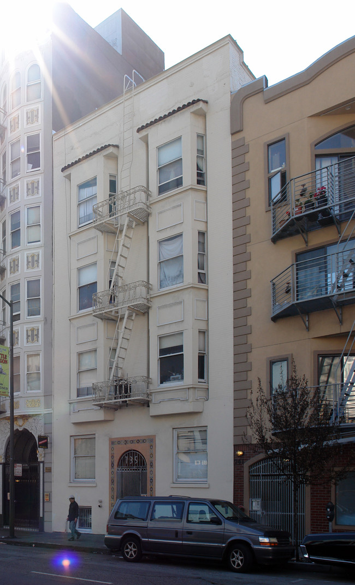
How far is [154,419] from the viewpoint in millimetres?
22703

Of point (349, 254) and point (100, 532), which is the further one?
point (100, 532)

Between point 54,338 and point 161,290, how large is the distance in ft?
22.5

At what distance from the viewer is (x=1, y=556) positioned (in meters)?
17.4

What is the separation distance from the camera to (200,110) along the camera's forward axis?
23234mm

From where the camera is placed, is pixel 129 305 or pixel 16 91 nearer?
pixel 129 305

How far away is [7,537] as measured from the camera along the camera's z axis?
75.5 ft

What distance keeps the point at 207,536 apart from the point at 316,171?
1094cm

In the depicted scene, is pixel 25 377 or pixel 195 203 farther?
pixel 25 377

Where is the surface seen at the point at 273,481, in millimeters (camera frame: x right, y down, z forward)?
(2835, 5565, 18906)

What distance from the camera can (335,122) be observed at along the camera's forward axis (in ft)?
65.4

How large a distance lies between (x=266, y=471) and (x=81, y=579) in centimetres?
805

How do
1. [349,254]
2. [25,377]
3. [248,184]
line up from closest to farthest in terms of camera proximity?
[349,254]
[248,184]
[25,377]

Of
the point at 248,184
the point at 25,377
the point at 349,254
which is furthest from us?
the point at 25,377

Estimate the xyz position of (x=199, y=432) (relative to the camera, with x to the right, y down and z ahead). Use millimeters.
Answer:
(739, 4678, 21469)

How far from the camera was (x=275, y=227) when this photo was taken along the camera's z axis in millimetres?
20219

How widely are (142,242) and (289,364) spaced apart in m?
8.29

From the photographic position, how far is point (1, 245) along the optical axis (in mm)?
31562

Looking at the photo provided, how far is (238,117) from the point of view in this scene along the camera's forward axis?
874 inches

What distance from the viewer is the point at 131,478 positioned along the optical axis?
23.1 metres

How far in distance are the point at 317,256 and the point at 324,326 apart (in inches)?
88.0

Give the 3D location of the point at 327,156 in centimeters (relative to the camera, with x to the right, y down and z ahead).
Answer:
(467, -423, 1995)

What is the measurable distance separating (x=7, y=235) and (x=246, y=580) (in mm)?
22087
